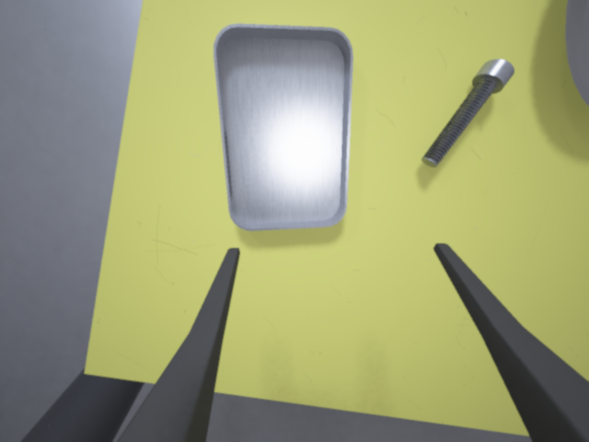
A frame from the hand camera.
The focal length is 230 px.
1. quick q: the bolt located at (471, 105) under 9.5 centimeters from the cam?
nope
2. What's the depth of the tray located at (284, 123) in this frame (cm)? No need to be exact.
20 centimeters
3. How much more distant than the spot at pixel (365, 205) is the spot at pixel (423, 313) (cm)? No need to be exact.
4 centimeters
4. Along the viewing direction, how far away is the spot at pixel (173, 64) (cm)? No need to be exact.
18 centimeters
